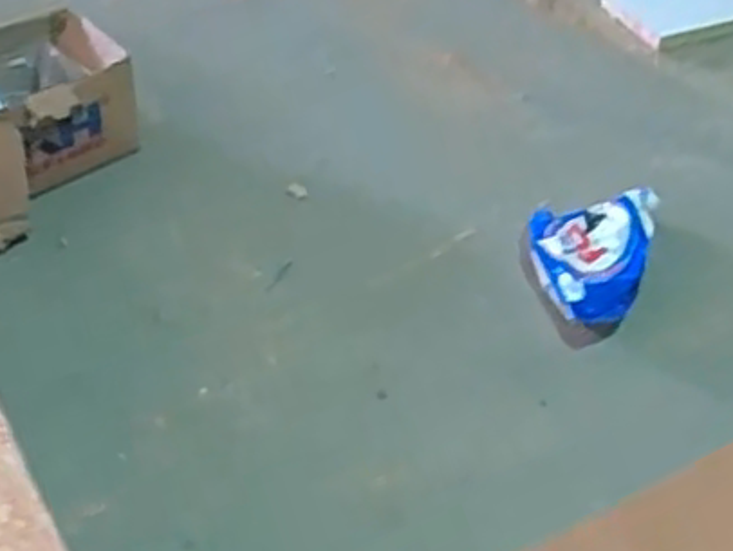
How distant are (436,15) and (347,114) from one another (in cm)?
21.4

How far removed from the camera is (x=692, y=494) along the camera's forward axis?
0.57m

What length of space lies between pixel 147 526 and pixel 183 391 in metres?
0.11

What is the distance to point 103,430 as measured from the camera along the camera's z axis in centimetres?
75.0

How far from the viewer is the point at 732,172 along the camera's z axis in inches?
39.65

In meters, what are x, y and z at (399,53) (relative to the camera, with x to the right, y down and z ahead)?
(0.032, -0.215, 1.108)

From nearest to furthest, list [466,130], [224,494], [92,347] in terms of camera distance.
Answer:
[224,494]
[92,347]
[466,130]

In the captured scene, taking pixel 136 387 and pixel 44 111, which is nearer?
pixel 136 387

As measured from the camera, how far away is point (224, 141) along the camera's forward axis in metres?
1.00

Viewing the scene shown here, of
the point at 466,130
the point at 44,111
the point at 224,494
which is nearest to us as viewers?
the point at 224,494

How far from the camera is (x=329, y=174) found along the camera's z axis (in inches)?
38.27

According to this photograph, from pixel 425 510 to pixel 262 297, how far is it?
223 millimetres

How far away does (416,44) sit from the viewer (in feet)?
3.69

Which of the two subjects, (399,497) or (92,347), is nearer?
(399,497)

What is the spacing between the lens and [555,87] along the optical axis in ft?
3.57

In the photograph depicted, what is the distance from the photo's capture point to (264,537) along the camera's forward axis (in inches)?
27.48

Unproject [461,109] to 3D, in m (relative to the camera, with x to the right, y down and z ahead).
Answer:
(0.086, -0.150, 1.037)

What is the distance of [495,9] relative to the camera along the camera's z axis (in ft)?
3.97

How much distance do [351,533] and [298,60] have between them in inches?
20.43

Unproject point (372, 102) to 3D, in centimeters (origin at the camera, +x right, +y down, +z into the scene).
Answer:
(0.6, -15.6, 103.3)

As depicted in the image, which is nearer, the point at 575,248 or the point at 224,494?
the point at 224,494

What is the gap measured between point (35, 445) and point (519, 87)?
22.29 inches

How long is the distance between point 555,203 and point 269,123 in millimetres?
259
